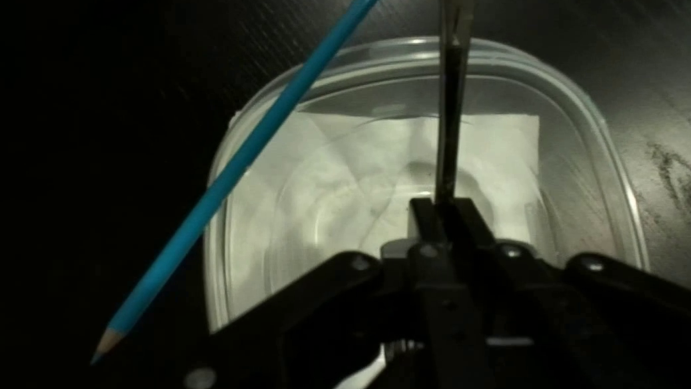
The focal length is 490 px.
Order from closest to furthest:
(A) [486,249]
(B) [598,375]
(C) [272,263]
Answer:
(B) [598,375] → (A) [486,249] → (C) [272,263]

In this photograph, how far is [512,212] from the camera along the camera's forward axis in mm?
252

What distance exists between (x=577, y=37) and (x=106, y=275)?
11.36 inches

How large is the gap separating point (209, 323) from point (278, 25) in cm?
16.6

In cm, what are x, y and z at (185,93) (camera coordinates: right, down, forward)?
(-9.0, -5.7, 27.5)

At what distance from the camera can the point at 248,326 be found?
99 millimetres

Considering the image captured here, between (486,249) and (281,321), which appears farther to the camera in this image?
(486,249)

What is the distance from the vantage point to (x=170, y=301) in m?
0.261

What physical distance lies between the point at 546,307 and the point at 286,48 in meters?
0.219

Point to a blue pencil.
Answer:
(219, 189)

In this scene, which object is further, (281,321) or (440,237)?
(440,237)

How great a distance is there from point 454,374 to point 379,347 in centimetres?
5.3

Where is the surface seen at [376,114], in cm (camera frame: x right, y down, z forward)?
(1.6, -4.2, 25.4)

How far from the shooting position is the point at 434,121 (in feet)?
0.841

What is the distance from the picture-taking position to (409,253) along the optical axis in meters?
0.129

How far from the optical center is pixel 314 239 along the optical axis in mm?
252

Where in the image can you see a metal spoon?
(452, 73)

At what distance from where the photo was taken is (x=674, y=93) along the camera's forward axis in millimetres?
264

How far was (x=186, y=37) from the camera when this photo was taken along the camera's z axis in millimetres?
279
